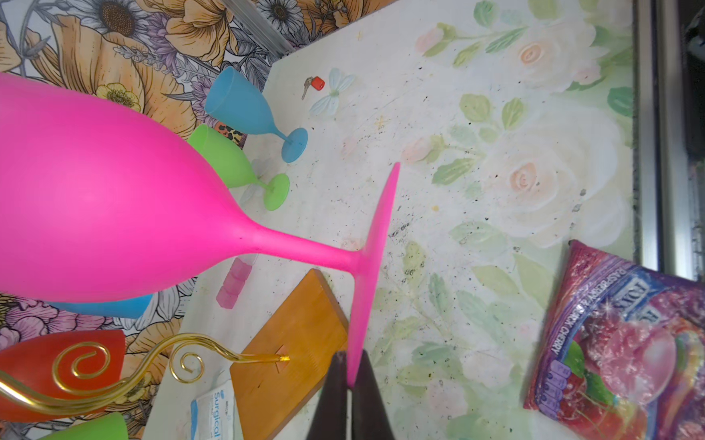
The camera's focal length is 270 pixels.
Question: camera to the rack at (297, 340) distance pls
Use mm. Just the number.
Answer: 372

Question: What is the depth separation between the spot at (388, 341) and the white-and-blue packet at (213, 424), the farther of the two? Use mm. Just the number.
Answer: 121

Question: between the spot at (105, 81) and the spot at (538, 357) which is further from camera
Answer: spot at (105, 81)

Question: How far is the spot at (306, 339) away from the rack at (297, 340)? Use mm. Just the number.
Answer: 18

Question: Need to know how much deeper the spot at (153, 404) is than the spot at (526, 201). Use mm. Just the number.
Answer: 321

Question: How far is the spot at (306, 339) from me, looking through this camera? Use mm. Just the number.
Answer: 363

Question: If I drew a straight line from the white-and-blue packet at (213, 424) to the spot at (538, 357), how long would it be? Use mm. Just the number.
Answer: 478

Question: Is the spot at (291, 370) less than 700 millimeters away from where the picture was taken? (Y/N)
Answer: Y

